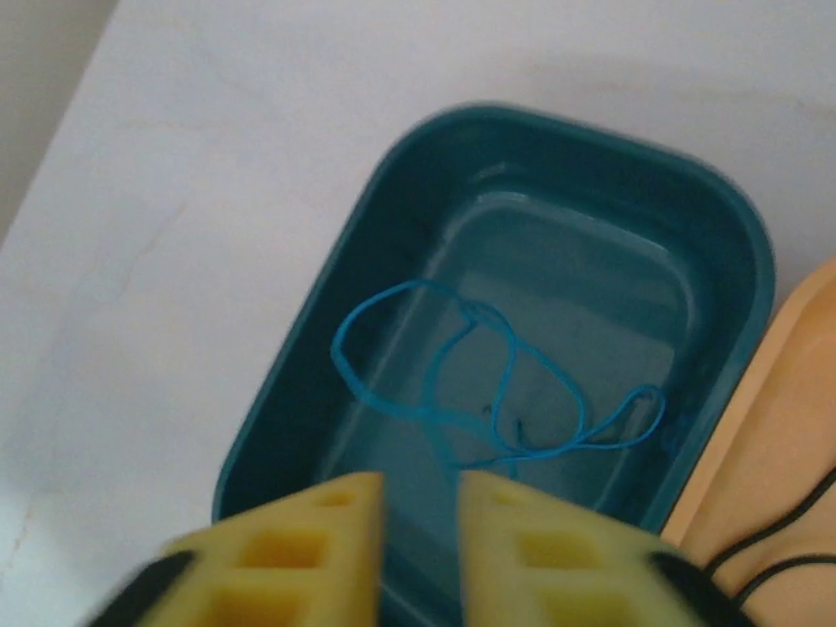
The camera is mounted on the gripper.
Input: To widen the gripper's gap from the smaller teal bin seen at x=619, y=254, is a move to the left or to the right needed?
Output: left
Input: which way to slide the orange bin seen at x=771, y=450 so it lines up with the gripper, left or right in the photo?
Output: left
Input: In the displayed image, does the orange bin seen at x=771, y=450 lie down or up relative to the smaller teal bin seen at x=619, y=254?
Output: down
